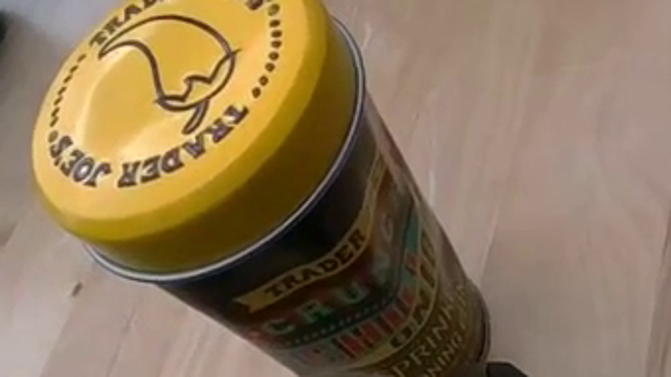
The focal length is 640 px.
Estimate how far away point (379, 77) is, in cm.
22.2
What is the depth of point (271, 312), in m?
0.10
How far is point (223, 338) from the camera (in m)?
0.20
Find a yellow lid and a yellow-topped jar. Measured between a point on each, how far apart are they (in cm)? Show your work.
Yellow lid: pixel (202, 95), depth ≈ 8.4 cm
Yellow-topped jar: pixel (223, 174), depth ≈ 7.7 cm
Offset across the image ≈ 1.3 cm
Depth offset = 8.4 - 7.7 = 0.7 cm
Total distance = √(offset across the image² + depth offset²) = √(1.3² + 0.7²) = 1.5 cm
